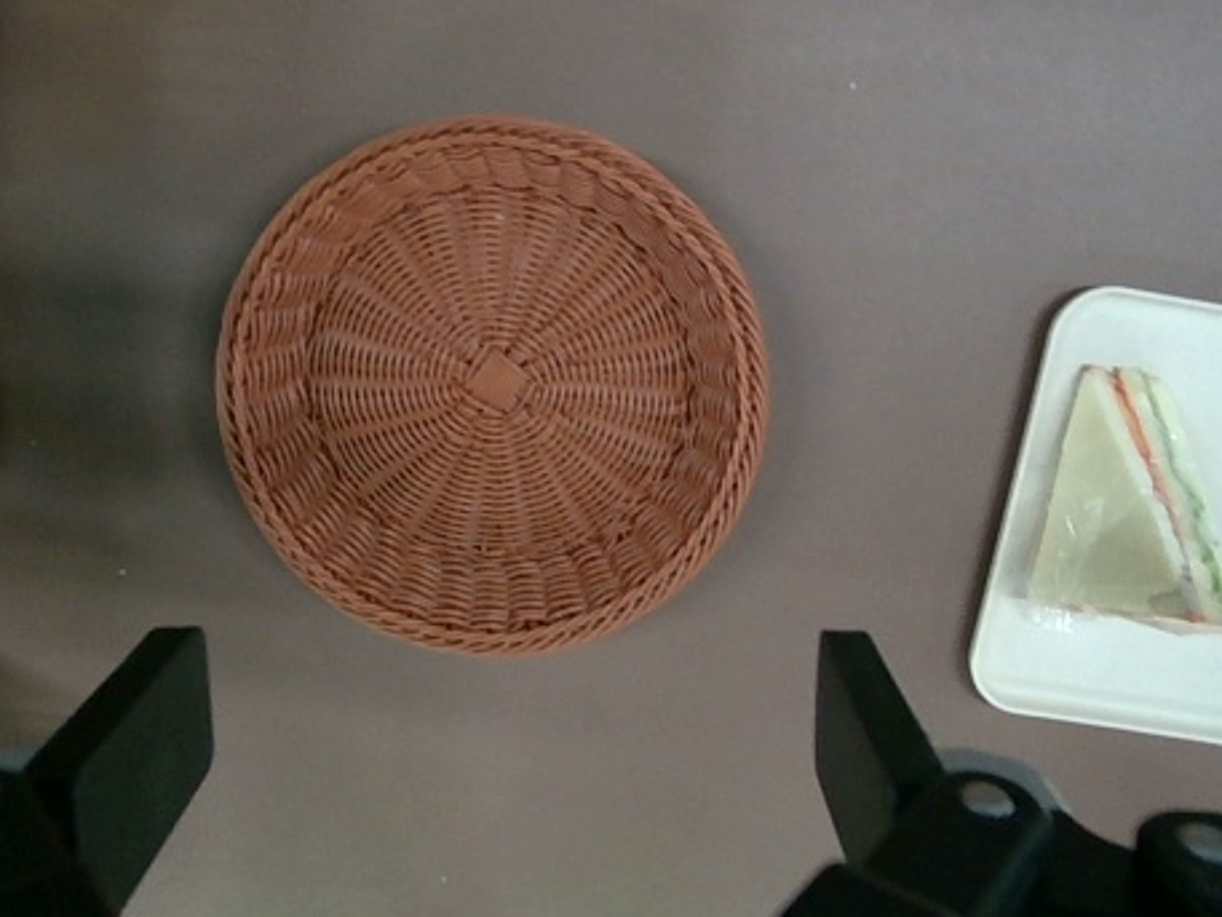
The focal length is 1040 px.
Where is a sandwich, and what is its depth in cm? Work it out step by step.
Location: (1129, 546)
Edges: (1131, 615), (1170, 402)
Apparent span = √((1170 - 1131)² + (615 - 402)²) = 217 px
Real span ≈ 12.6 cm
Distance = focal length · real span / apparent span = 1040 · 12.6 / 217 = 60.4 cm
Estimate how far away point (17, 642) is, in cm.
63.4
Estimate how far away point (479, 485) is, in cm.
60.3
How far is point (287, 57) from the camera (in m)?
0.581
